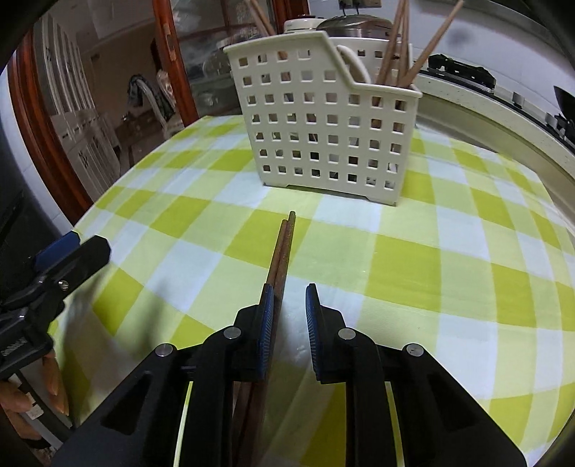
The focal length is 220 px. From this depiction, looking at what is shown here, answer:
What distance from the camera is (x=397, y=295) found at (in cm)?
13.4

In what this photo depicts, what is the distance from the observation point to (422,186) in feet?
0.676

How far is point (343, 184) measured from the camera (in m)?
0.194

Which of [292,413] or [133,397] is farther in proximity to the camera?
[292,413]

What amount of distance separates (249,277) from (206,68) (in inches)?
112.45

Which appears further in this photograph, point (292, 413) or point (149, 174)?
point (149, 174)

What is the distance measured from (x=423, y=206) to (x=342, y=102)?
4.92 inches

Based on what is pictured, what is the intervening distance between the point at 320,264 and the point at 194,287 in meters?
0.098

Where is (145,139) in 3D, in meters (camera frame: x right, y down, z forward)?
(-2.780, -1.914, 3.338)

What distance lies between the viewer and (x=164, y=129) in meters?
1.755

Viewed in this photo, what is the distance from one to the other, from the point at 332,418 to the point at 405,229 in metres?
0.153

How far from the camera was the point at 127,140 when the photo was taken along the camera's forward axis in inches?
139.01

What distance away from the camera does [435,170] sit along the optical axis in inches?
8.84

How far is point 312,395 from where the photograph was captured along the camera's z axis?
0.331 ft

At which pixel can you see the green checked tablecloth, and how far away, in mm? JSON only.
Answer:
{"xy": [405, 258], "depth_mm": 152}

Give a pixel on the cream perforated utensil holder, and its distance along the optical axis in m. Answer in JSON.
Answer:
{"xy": [316, 119], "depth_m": 0.154}

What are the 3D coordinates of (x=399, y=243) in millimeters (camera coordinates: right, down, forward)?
(88, 5, 162)

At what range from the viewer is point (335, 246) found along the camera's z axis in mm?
169
